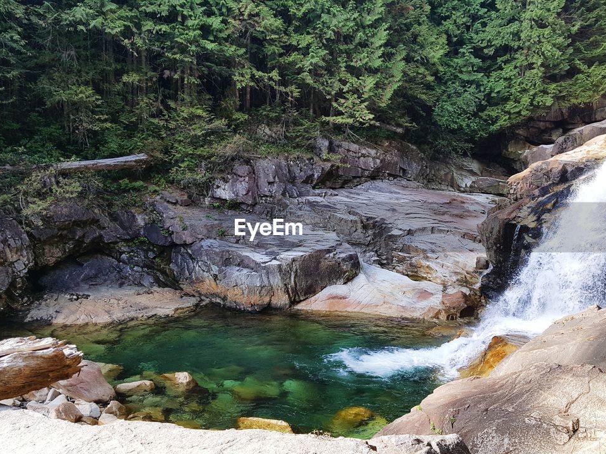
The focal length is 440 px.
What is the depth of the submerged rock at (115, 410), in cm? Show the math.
Edge pixels: (105, 407), (128, 414)
Actual size: about 35.1 cm
Apparent size = sqrt((128 - 105)^2 + (414 - 407)^2) = 24 px
Depth = focal length * actual size / apparent size = 440 * 35.1 / 24 = 643.5 cm
